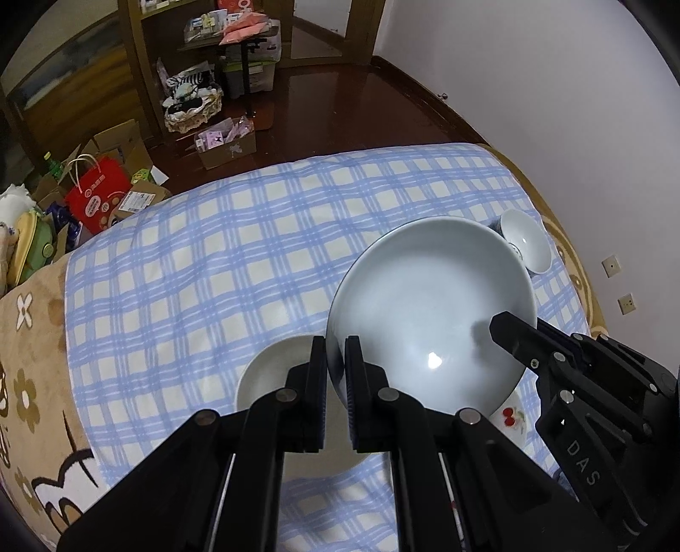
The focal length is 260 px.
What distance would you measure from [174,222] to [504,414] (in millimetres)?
512

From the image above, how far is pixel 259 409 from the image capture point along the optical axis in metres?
0.070

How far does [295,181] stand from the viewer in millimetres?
361

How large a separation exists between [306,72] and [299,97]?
0.420 metres

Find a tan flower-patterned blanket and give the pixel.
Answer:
(29,364)

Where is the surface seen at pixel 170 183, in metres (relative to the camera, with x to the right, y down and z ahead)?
(-0.677, -0.381, 0.864)

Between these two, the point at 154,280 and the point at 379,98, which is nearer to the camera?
the point at 154,280

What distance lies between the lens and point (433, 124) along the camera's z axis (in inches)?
52.20

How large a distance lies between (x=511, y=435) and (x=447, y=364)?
23.1 centimetres

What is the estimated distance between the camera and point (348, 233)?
34.2cm

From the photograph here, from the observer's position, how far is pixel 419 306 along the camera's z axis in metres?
0.153

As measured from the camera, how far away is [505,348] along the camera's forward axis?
118 mm

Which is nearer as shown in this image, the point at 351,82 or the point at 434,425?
the point at 434,425

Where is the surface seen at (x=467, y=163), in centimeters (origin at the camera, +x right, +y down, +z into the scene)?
(25.8, -22.1, 43.3)

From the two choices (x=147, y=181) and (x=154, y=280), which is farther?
(x=147, y=181)

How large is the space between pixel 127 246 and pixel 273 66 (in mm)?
1329

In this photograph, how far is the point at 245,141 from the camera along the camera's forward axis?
895 mm

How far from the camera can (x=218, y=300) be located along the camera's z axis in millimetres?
286
